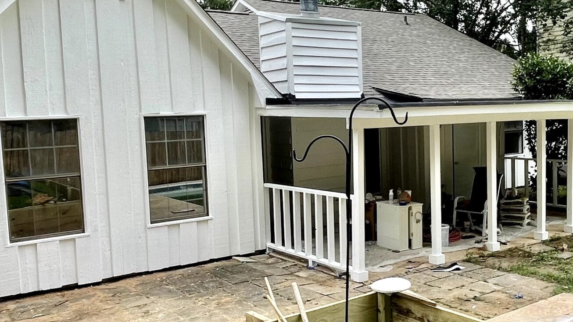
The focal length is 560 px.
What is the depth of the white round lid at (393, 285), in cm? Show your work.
Edge pixels: (371, 289), (409, 281)
Actual size ≈ 34.1 cm
Size in the image = √((409 − 371)² + (289 − 281)²) = 39 px
Depth = focal length × actual size ÷ size in the image = 560 × 34.1 ÷ 39 = 489.6 cm
